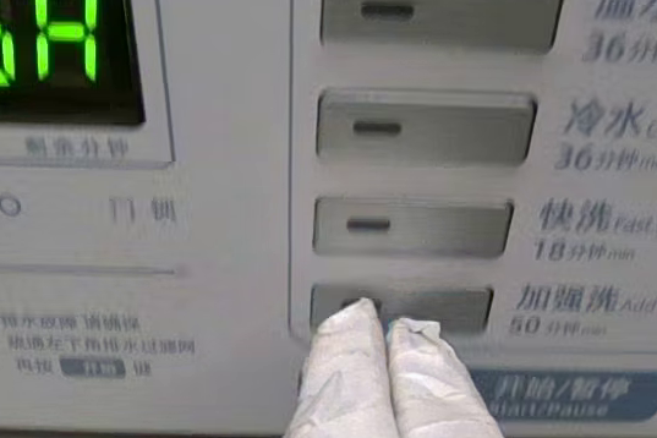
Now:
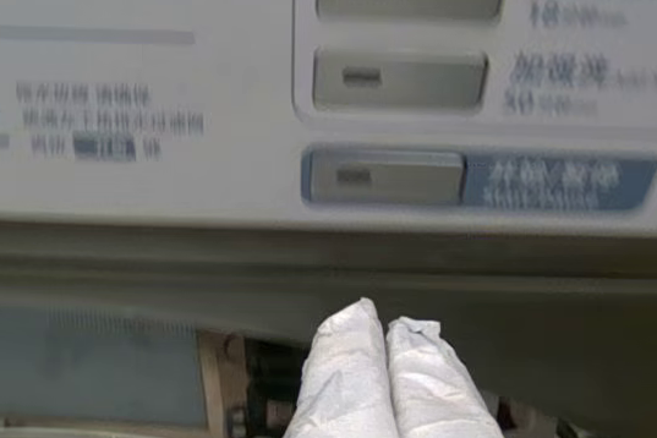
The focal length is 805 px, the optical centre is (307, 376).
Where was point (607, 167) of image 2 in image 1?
[618, 382]
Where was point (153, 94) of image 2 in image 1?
[144, 322]
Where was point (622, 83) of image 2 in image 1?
[631, 309]
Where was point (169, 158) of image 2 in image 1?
[160, 376]
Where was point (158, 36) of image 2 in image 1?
[149, 271]
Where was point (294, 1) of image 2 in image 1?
[290, 241]
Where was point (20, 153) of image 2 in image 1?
[4, 372]
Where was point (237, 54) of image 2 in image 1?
[231, 287]
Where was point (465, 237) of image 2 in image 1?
out of view
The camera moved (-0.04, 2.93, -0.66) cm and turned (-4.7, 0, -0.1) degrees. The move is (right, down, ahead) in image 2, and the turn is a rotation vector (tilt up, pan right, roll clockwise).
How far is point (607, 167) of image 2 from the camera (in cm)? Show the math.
Same point in image 1: (618, 382)
Lens distortion: small
Without the rotation = (618, 382) rotated by (4.7, 0, 0.1) degrees = (619, 316)
Parallax in y = 316 − 167 = 149 px
Pixels from centre = 316 − 376 = -60 px
Depth = (focal length × move down − pixels from centre × move ahead) ÷ parallax = (805 × 2.93 − (-60) × (-0.66)) ÷ 149 = (2358.65 − 39.6) ÷ 149 = 2319.05 ÷ 149 = 15.6 cm
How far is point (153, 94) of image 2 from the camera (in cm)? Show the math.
Same point in image 1: (144, 322)
Lens distortion: small
Without the rotation = (144, 322) rotated by (4.7, 0, 0.1) degrees = (143, 255)
Parallax in y = 255 − 94 = 161 px
Pixels from centre = 255 − 376 = -121 px
Depth = (focal length × move down − pixels from centre × move ahead) ÷ parallax = (805 × 2.93 − (-121) × (-0.66)) ÷ 161 = (2358.65 − 79.86) ÷ 161 = 2278.79 ÷ 161 = 14.2 cm
